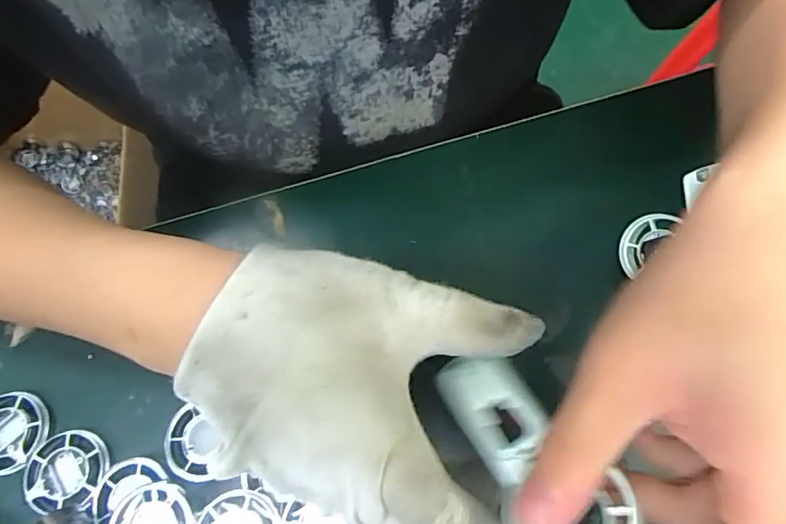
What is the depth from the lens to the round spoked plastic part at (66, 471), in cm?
26.2
